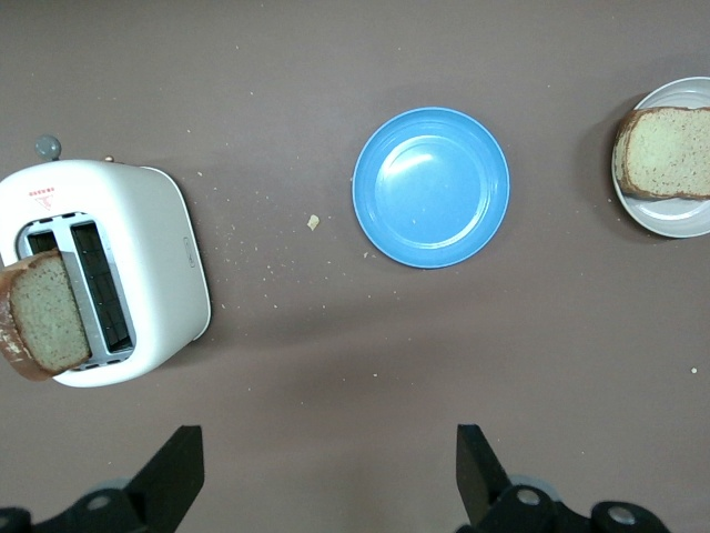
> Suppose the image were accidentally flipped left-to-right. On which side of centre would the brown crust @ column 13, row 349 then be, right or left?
right
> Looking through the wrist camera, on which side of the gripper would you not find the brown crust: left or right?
right
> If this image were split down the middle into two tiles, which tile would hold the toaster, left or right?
left
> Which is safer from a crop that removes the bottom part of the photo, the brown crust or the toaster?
the toaster
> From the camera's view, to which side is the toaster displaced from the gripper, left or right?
left
